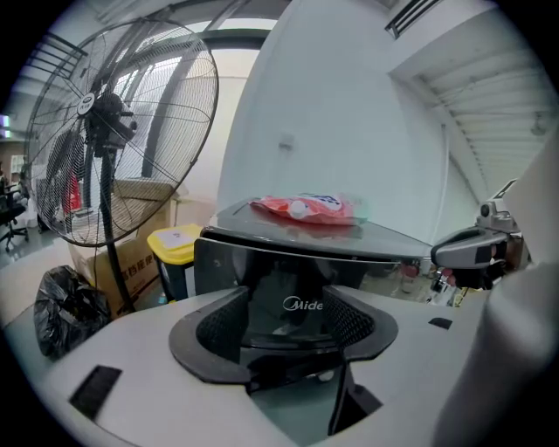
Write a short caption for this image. Gripper view of a red package on an appliance
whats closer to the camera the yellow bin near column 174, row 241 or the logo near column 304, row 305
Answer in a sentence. Pretty sure it's the logo.
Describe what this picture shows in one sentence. A fisheye view from a gripper shows a dark Midea appliance with a red plastic package on top, with a large black fan, a black trash bag and a yellow-lidded bin to the left and part of a robot arm to the right.
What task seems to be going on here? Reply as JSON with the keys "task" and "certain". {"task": "possibly handling the red package on top of the dark appliance", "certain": false}
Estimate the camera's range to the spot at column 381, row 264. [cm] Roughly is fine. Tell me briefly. 10cm from the camera.
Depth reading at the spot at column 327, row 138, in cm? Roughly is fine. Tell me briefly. 80cm or so.
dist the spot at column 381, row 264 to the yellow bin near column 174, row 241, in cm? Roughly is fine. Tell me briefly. approx 81cm
